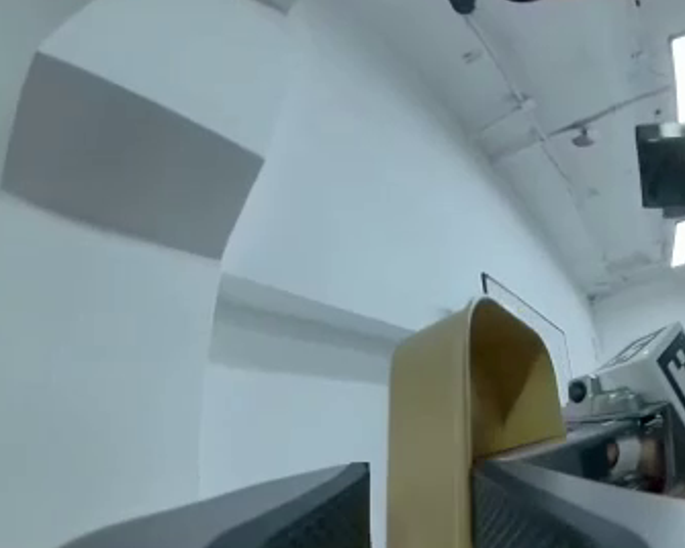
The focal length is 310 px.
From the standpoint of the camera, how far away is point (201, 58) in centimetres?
45.7

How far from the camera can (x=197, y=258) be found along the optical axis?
542mm

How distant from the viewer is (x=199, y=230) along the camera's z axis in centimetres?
54.6

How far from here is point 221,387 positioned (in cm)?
61.9

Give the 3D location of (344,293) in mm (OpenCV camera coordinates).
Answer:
(4, 47, 756)

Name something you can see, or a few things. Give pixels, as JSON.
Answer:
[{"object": "container", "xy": [450, 485]}]

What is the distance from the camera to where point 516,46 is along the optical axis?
1.449 metres

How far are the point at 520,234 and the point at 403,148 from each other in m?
1.101

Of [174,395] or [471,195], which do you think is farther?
[471,195]

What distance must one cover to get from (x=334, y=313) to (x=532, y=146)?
6.696 ft

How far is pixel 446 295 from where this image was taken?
1036mm

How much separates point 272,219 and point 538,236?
2.119 metres

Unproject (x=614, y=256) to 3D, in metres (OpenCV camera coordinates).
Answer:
(3.141, -0.300, 2.757)

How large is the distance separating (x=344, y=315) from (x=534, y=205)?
7.172 feet

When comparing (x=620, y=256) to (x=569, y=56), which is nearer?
(x=569, y=56)

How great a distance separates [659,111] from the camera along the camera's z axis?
4.527 feet

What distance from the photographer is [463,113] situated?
1.734 metres

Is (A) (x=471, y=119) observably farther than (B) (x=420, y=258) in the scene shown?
Yes
